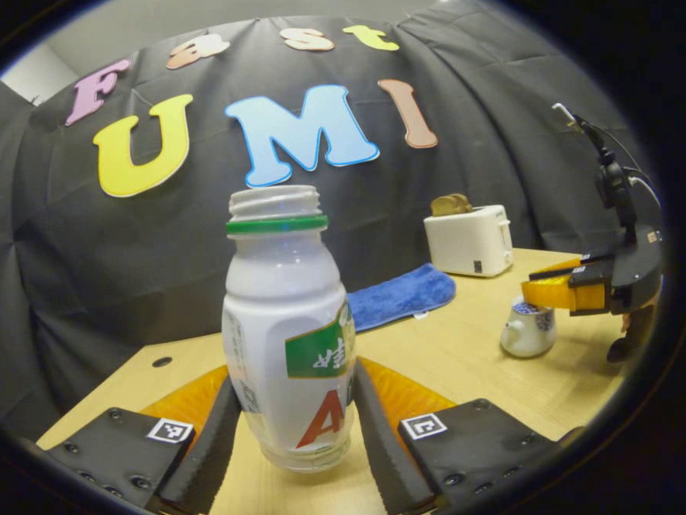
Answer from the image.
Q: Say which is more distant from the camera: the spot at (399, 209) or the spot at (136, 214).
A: spot at (399, 209)
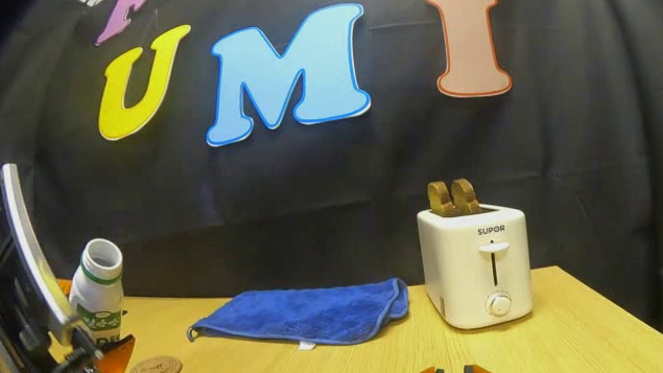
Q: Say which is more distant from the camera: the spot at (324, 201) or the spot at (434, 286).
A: spot at (324, 201)
